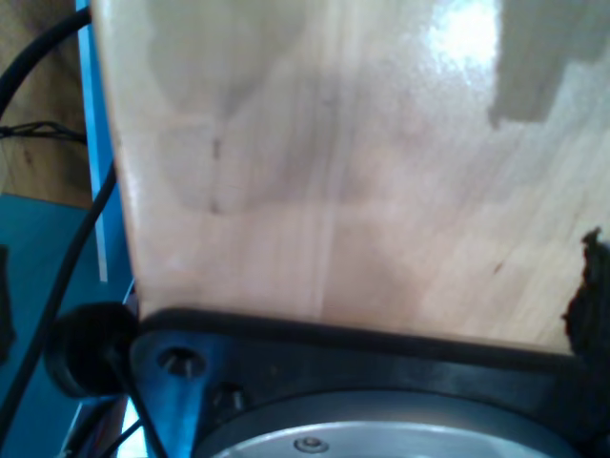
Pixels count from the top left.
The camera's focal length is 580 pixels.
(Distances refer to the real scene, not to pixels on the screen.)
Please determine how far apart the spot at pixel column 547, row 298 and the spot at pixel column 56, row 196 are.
About 1.366 m

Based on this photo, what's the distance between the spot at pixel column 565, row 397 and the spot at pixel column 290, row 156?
About 0.091 m

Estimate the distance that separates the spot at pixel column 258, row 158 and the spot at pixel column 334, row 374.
About 0.059 m

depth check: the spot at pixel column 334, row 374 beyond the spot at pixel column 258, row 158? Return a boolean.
True

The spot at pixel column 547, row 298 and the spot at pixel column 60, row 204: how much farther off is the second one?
About 1.227 m

